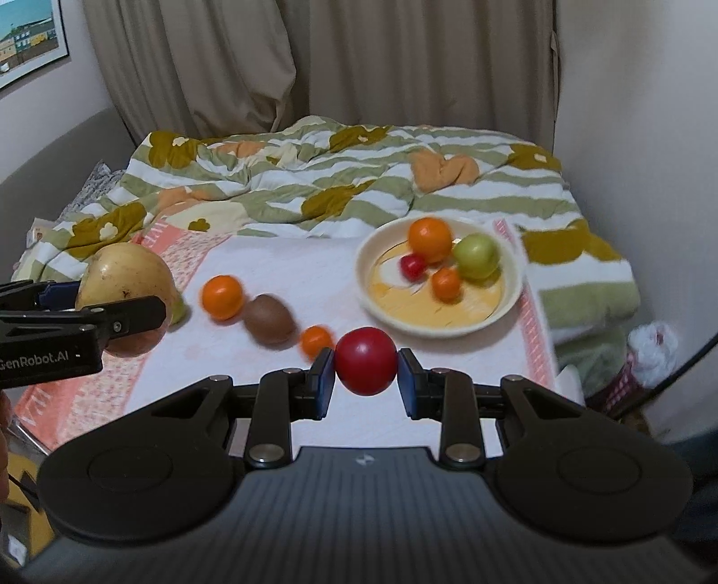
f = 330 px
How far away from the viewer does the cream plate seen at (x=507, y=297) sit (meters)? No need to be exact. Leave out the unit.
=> 0.35
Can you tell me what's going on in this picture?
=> Grippers are being used in a bedroom to handle round, fruit-like items, with more of them on a white cloth and in a shallow dish in front of a bed with patterned bedding.
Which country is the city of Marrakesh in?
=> Marrakesh is in Morocco.
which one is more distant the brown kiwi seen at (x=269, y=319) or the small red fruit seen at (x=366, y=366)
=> brown kiwi
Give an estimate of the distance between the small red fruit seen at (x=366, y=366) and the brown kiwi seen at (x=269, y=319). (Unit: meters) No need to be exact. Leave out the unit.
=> 0.24
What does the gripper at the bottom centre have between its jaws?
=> It is holding a round, dark red object that looks like a fruit.
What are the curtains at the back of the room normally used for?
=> Blocking light and giving privacy
